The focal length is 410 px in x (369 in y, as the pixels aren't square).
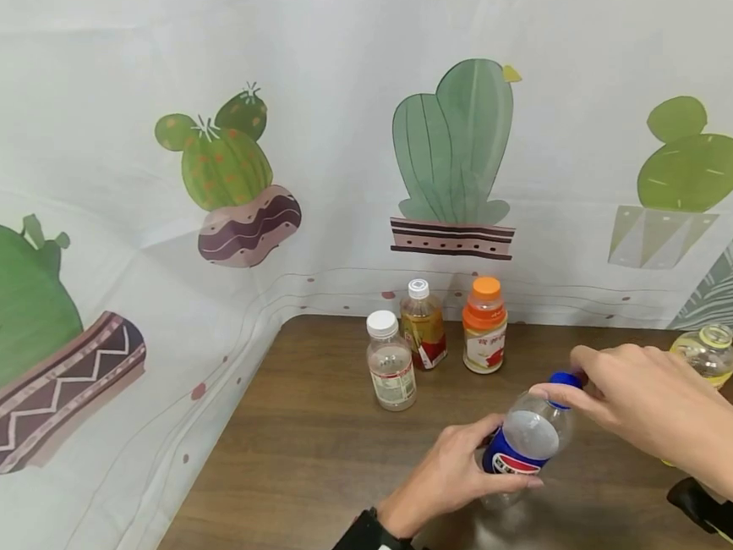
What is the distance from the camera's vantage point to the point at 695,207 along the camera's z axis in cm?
47.0

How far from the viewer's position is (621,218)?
0.511m

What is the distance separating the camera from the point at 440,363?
68.5 centimetres

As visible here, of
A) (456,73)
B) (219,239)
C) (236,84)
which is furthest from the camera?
(219,239)

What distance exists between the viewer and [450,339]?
72.3 cm

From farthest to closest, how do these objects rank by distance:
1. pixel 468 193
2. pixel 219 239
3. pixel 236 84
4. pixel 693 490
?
pixel 219 239 > pixel 468 193 > pixel 236 84 > pixel 693 490

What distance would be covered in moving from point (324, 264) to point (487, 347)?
1.031 feet

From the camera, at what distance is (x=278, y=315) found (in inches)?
31.63

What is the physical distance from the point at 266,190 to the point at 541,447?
50.2cm

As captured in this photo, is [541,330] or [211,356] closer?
[211,356]

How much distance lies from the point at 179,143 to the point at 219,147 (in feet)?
0.138

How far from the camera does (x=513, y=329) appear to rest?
718 mm

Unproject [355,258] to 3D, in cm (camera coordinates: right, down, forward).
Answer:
(-1.7, -3.1, 68.8)

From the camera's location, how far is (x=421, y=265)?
666 mm

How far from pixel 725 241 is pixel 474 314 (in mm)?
371

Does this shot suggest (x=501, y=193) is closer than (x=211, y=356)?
Yes

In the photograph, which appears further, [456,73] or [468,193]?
[468,193]

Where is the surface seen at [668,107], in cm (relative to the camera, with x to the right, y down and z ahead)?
(33.7, -20.9, 40.4)

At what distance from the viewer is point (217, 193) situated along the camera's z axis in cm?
56.1

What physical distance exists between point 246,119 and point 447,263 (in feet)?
1.188

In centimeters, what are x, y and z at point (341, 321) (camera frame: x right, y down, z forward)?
(-4.6, 10.2, 81.8)

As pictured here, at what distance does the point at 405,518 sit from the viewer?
0.379 m

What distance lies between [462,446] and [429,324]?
23.8cm
